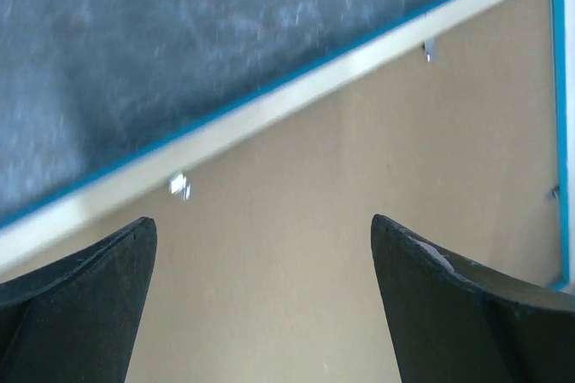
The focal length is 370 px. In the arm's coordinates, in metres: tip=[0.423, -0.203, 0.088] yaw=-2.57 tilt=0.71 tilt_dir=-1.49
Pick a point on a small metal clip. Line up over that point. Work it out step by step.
Small metal clip: at (179, 186)
Going straight down, the gripper lands at: (215, 179)
Error right in the picture ~ -0.021 m
Error up in the picture ~ -0.001 m
Picture right, in the arm's axes = (cos(yaw), sin(yaw)) = (cos(-2.57), sin(-2.57)) = (-0.841, -0.541)
Picture up, in the arm's axes = (-sin(yaw), cos(yaw)) = (0.541, -0.841)
Move = error right * picture right + error up * picture up = -0.021 * (-0.841, -0.541) + (-0.001) * (0.541, -0.841) = (0.017, 0.012) m
Target = tip + move = (0.423, -0.203) + (0.017, 0.012) = (0.440, -0.191) m
Distance to move = sqrt(0.017**2 + 0.012**2) = 0.021 m
Lined up to begin with (within 0.02 m)? 0.021 >= 0.02, so no
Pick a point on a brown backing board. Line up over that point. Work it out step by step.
Brown backing board: at (420, 147)
Going straight down, the gripper lands at: (215, 179)
Error right in the picture ~ 0.155 m
Error up in the picture ~ 0.008 m
Picture right, in the arm's axes = (cos(yaw), sin(yaw)) = (cos(-2.57), sin(-2.57)) = (-0.841, -0.541)
Picture up, in the arm's axes = (-sin(yaw), cos(yaw)) = (0.541, -0.841)
Move = error right * picture right + error up * picture up = 0.155 * (-0.841, -0.541) + 0.008 * (0.541, -0.841) = (-0.126, -0.091) m
Target = tip + move = (0.423, -0.203) + (-0.126, -0.091) = (0.297, -0.294) m
Distance to move = sqrt((-0.126)**2 + (-0.091)**2) = 0.155 m
Lined up to begin with (within 0.02 m)? 0.155 >= 0.02, so no
